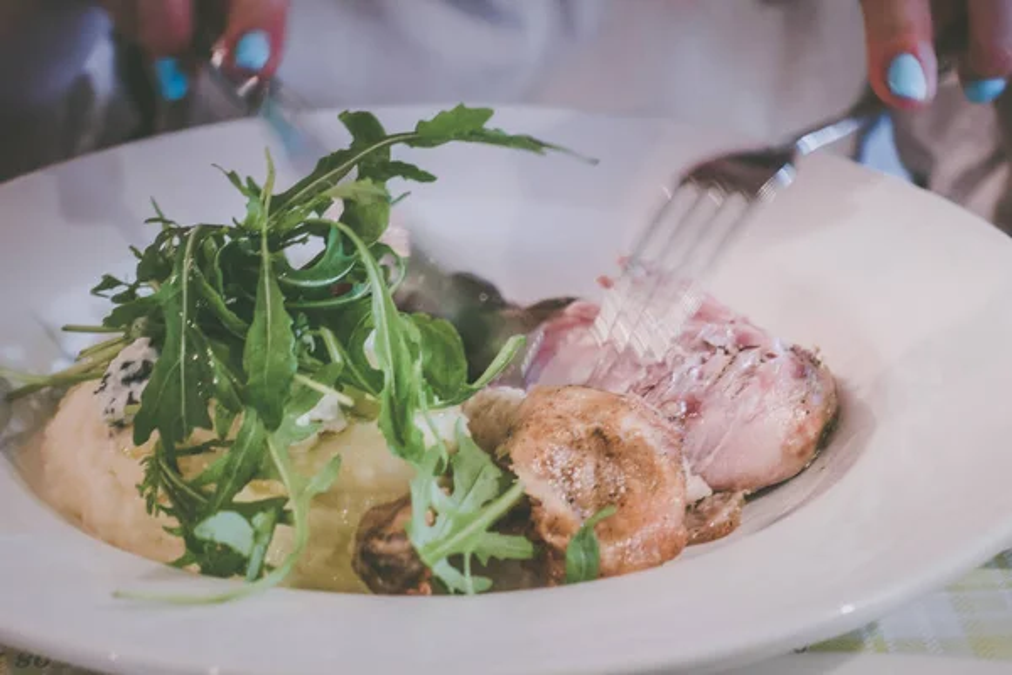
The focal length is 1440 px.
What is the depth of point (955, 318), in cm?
37.1
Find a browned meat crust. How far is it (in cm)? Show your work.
Position in the image: (601, 475)
Edge pixels: (532, 392), (670, 559)
Size in the image = sqrt((670 - 532)^2 + (559 - 392)^2) = 217 px
Real size: about 4.8 cm
Distance from the camera = focal length * real size / size in the image = 1440 * 4.8 / 217 = 31.9 cm
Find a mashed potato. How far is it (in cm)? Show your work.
Position in the image: (123, 522)
Edge pixels: (29, 471), (407, 491)
Size in the image = sqrt((407 - 29)^2 + (491 - 471)^2) = 379 px
Real size: about 8.7 cm
Distance from the camera = focal length * real size / size in the image = 1440 * 8.7 / 379 = 33.1 cm
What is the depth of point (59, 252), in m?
0.425
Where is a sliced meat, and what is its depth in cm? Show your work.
Position in the image: (714, 392)
Edge pixels: (545, 328), (825, 432)
Size in the image = sqrt((825 - 545)^2 + (432 - 328)^2) = 299 px
Real size: about 7.6 cm
Distance from the camera = focal length * real size / size in the image = 1440 * 7.6 / 299 = 36.6 cm
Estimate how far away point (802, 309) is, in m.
0.415
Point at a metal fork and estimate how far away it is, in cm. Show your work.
Position in the image: (702, 237)
Edge pixels: (591, 375), (867, 91)
Size in the image = sqrt((867 - 591)^2 + (375 - 91)^2) = 396 px
Real size: about 11.8 cm
Distance from the camera = focal length * real size / size in the image = 1440 * 11.8 / 396 = 42.9 cm
